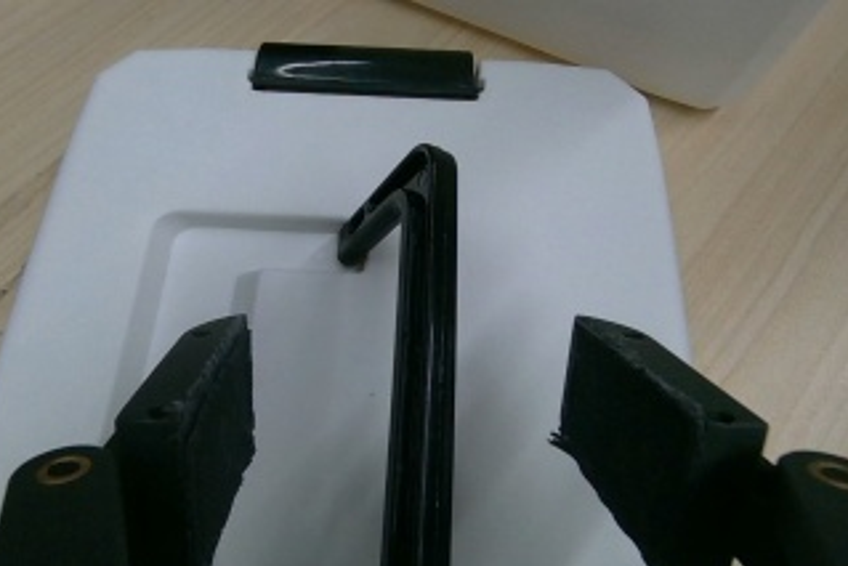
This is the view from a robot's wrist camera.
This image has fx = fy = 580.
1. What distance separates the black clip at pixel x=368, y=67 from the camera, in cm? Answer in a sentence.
Relative to the camera, the black clip at pixel x=368, y=67 sits at a depth of 17.5 centimeters.
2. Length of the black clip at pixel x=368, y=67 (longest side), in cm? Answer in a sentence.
Taking its longest dimension, the black clip at pixel x=368, y=67 measures about 6.9 centimeters.
